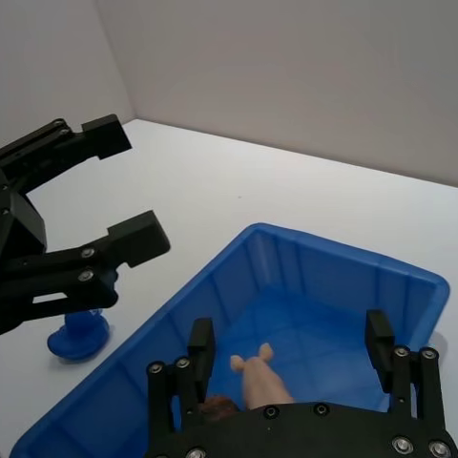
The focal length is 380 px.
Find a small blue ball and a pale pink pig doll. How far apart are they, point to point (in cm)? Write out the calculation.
Small blue ball: at (75, 335), depth ≈ 33.6 cm
Pale pink pig doll: at (262, 383), depth ≈ 24.1 cm
Gap in the image plane ≈ 17.2 cm
Depth gap = 33.6 - 24.1 = 9.5 cm
Total distance = sqrt(gap in the image plane^2 + depth gap^2) = sqrt(17.2^2 + 9.5^2) = 19.6 cm
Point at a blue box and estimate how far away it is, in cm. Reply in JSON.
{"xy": [356, 260], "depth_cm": 29.4}
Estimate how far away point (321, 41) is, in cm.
46.8
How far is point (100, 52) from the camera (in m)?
0.735
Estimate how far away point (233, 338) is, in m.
0.333
